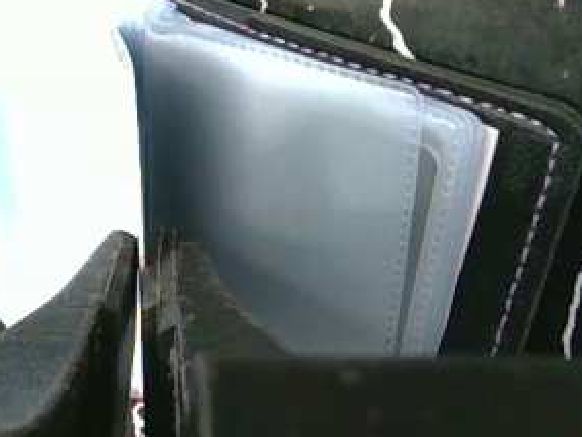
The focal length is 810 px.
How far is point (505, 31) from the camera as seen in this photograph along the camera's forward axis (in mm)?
120

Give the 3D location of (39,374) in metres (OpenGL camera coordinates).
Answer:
(-0.025, -0.015, -0.078)

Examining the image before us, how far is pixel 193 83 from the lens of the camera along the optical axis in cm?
14.6

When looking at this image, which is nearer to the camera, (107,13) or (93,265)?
(93,265)

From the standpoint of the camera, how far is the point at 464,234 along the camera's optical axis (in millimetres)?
129

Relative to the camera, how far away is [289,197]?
14.4 cm

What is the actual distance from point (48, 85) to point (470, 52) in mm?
95

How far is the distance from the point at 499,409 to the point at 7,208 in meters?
0.18

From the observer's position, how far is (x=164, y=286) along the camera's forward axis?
115 millimetres

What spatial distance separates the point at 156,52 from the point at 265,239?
40 millimetres

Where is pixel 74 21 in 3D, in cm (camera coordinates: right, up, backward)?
(-4.5, 4.1, -16.3)

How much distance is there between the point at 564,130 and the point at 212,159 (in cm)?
6.2

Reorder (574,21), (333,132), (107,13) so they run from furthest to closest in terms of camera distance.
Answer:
(107,13) > (333,132) > (574,21)

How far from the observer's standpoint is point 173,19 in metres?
0.15

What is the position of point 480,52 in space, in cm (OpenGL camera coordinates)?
(2.8, 2.5, -12.3)

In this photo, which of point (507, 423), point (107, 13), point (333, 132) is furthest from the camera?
point (107, 13)

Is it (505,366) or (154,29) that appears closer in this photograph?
(505,366)

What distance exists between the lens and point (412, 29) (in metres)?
0.13

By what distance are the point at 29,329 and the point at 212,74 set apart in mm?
66

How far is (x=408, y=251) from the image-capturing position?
0.441 ft

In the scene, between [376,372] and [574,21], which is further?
[574,21]

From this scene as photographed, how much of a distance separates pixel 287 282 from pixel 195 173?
0.03m

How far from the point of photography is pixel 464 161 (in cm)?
12.4
